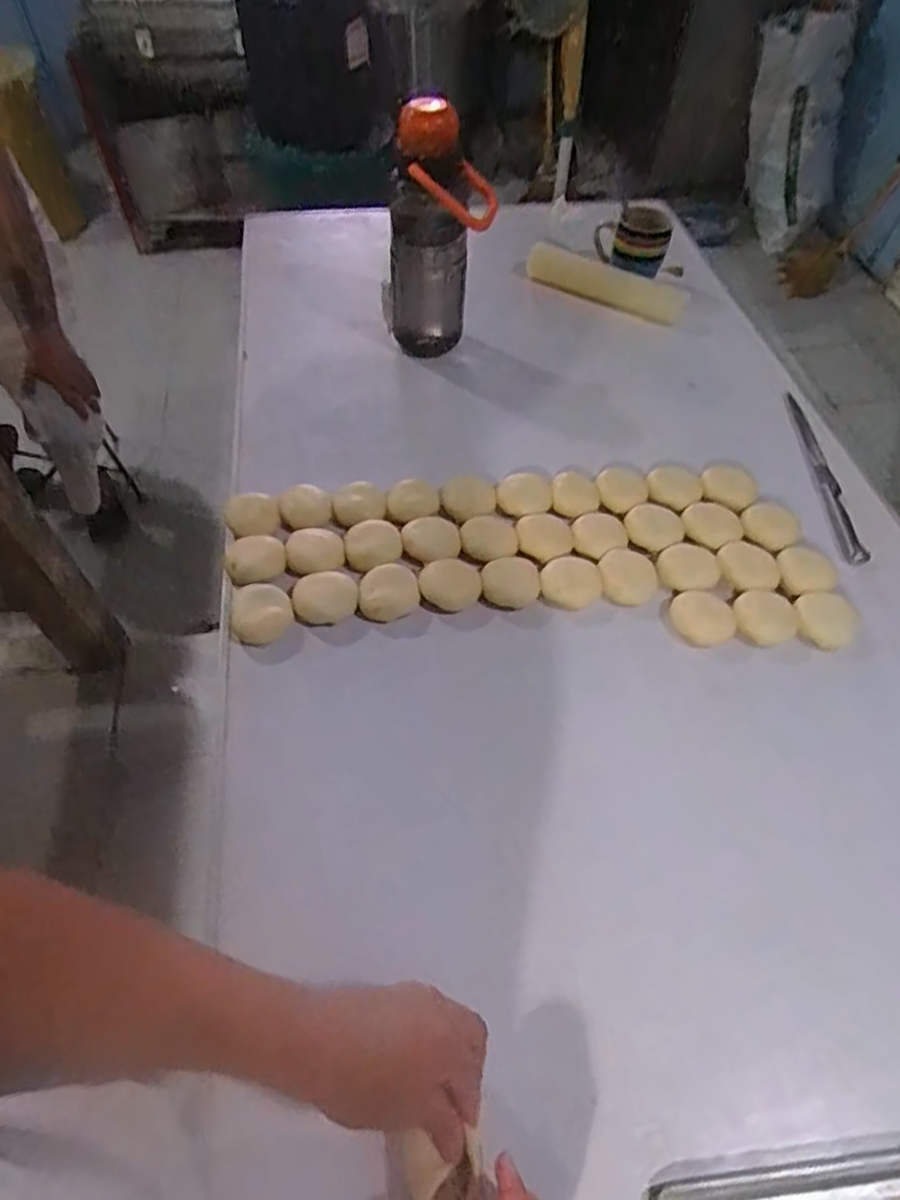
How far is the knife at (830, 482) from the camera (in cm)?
85.7
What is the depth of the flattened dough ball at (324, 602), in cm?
69.7
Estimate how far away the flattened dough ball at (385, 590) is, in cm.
69.5
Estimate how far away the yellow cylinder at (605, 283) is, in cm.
110.9
